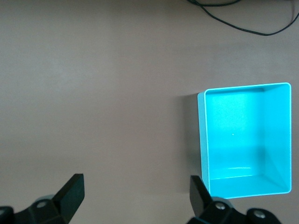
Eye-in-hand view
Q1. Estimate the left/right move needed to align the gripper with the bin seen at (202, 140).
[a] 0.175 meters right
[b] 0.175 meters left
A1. [a]

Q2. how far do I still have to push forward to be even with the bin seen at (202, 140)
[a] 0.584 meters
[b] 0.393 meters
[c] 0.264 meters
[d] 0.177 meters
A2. [b]

